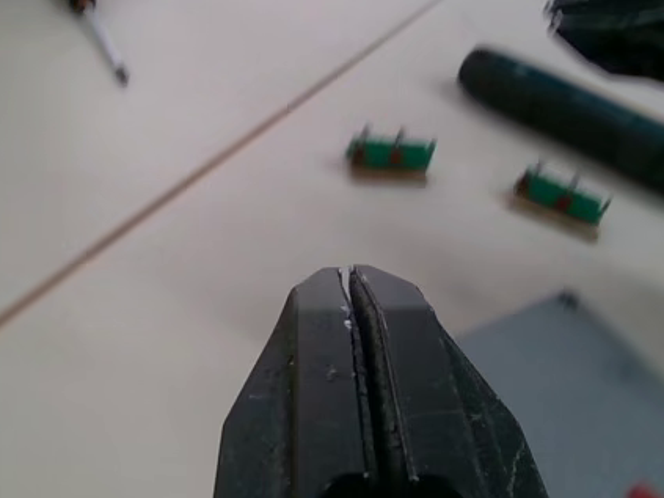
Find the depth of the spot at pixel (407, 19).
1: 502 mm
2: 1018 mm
1: 502 mm
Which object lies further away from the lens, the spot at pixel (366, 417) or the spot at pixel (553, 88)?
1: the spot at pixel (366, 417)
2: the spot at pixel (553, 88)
2: the spot at pixel (553, 88)
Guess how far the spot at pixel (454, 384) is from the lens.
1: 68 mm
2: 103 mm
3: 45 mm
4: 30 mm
1: 68 mm
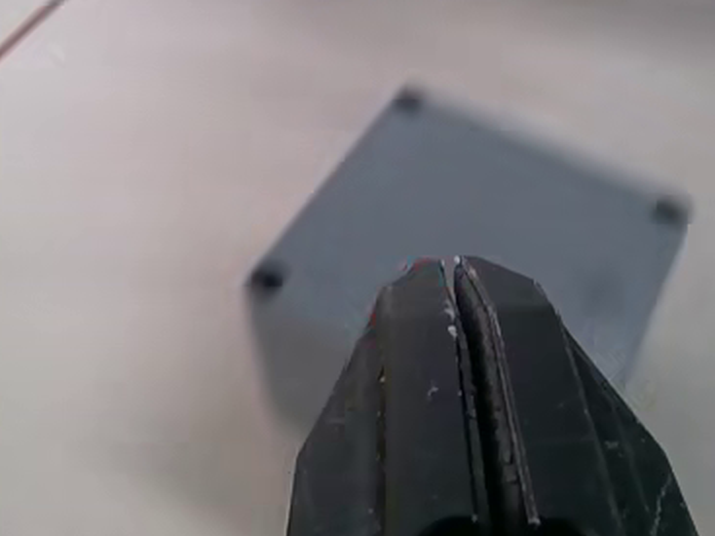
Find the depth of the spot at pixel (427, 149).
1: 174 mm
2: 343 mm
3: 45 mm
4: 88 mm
1: 174 mm
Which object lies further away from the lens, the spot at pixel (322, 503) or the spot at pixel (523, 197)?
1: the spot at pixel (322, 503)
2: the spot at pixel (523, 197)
2: the spot at pixel (523, 197)
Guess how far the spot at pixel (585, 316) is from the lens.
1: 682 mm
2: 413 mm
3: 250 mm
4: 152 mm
4: 152 mm
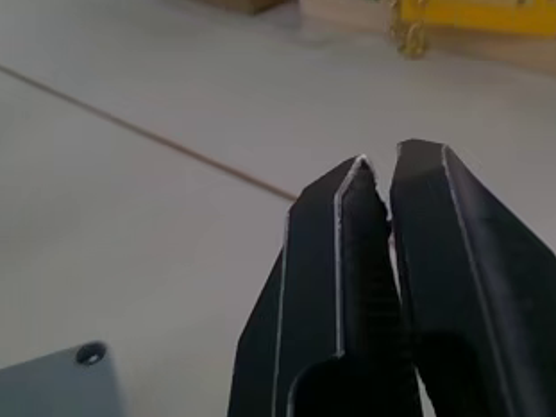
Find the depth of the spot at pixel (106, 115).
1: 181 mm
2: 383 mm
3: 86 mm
2: 383 mm
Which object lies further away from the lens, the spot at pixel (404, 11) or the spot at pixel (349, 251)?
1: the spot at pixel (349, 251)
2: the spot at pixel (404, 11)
2: the spot at pixel (404, 11)
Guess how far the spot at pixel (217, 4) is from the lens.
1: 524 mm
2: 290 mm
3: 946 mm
1: 524 mm
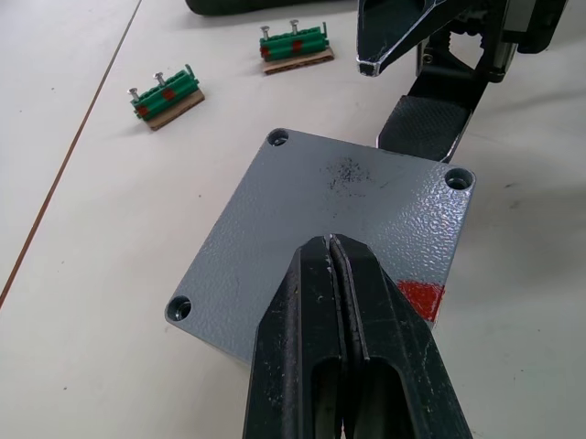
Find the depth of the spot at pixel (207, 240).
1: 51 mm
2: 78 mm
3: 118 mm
3: 118 mm
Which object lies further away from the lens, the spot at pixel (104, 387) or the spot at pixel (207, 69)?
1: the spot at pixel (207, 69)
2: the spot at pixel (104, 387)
1: the spot at pixel (207, 69)
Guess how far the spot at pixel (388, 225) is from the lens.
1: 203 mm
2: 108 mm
2: 108 mm
